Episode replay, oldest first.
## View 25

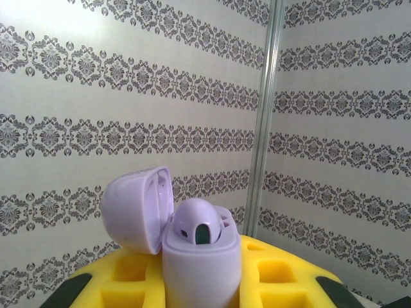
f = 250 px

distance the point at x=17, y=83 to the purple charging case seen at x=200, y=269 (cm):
47.6
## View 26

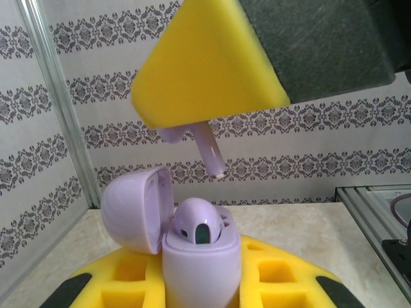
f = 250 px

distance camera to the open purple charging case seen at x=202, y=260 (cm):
5.5
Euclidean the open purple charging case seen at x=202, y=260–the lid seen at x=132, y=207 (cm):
2.1
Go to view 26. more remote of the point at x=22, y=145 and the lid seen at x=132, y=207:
point at x=22, y=145
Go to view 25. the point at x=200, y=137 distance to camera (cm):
70.1
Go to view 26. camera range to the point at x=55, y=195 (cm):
67.3
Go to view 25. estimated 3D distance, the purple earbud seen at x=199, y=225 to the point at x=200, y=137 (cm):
64.3
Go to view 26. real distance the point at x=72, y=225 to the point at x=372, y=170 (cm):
82.6
